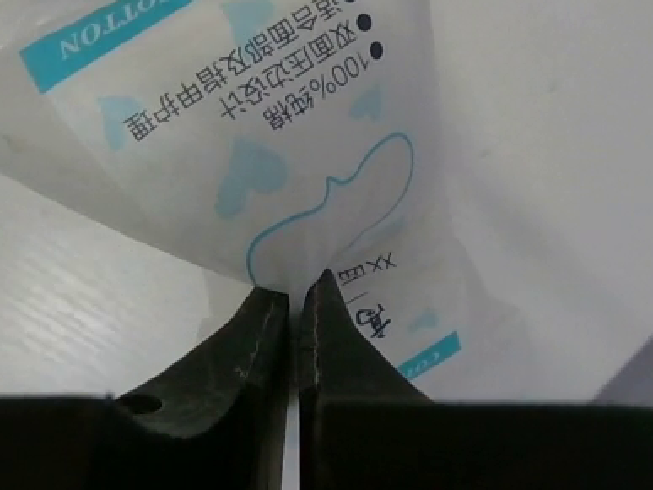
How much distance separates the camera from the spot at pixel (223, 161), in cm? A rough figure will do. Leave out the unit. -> 12
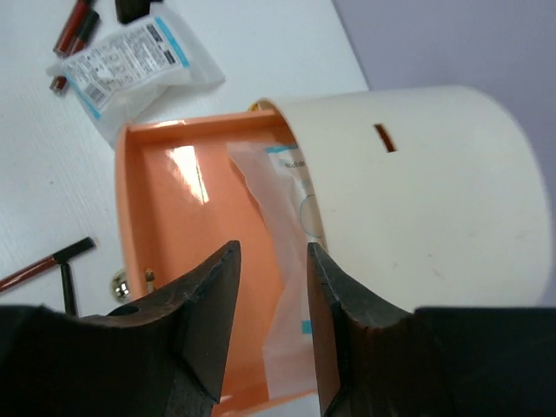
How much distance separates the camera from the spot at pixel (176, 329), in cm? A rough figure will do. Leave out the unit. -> 7
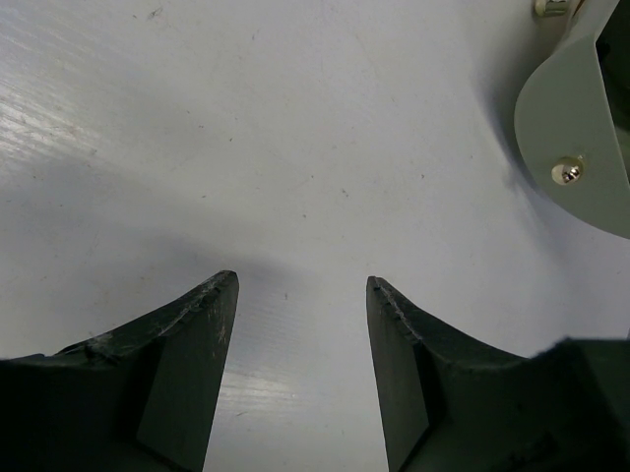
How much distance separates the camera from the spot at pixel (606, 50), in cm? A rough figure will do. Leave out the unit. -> 37
